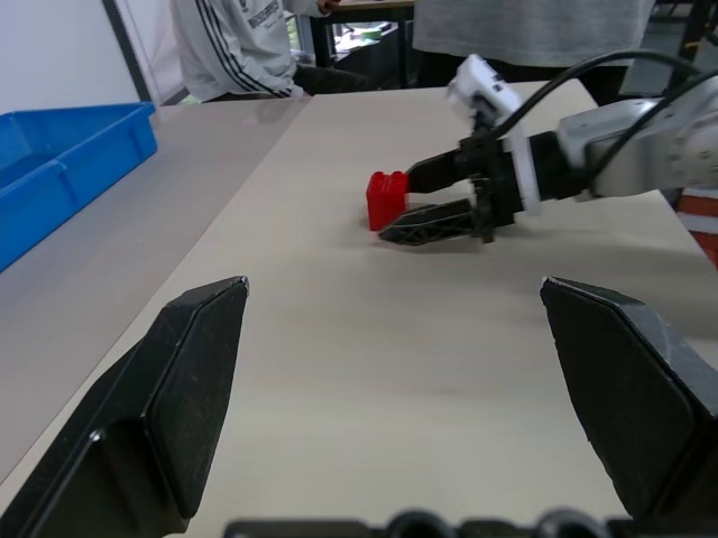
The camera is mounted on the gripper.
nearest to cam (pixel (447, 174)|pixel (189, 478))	pixel (189, 478)
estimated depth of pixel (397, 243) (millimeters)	351
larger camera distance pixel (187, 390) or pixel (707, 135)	pixel (707, 135)
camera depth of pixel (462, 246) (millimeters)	339
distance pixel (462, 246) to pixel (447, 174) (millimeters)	56
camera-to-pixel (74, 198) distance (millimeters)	476
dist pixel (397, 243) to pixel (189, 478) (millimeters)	294
